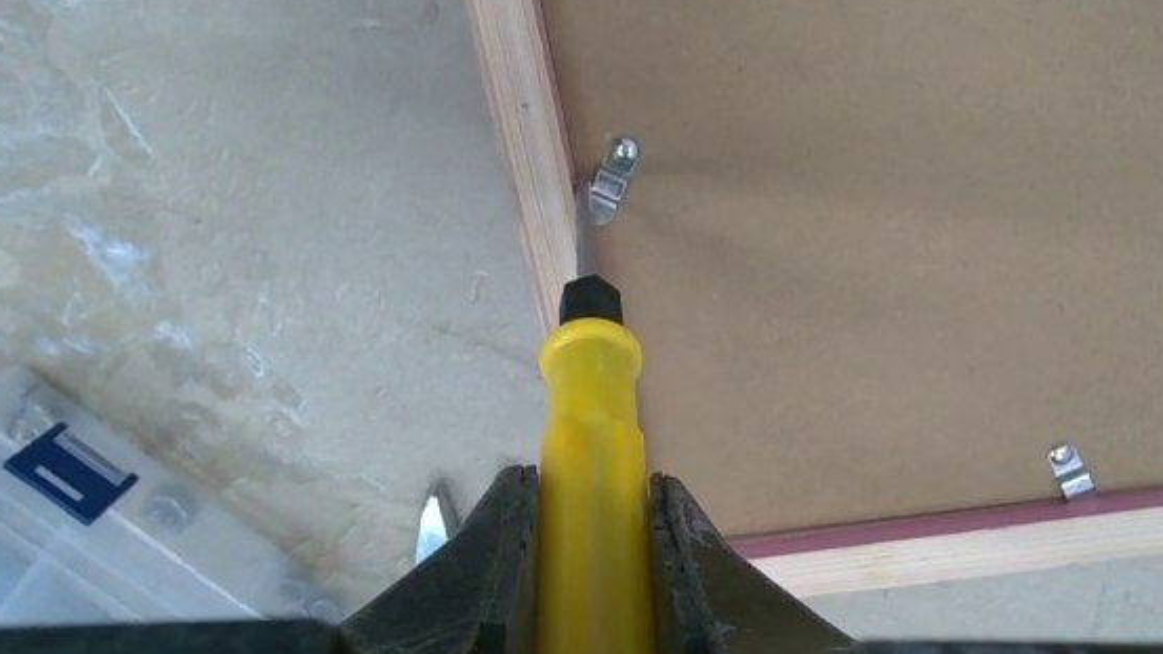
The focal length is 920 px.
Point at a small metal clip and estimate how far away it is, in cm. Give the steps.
Location: (610, 181)
Opposite edges: (592, 219), (632, 138)
Span in pixels = √((632 - 592)² + (219 - 138)²) = 90 px
True span ≈ 2.3 cm
Distance = focal length × true span / span in pixels = 920 × 2.3 / 90 = 23.5 cm
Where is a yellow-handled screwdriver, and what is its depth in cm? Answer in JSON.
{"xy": [592, 623], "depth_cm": 11.3}
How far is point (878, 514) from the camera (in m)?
0.259
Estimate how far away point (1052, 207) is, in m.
0.221
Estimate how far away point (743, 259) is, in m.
0.233
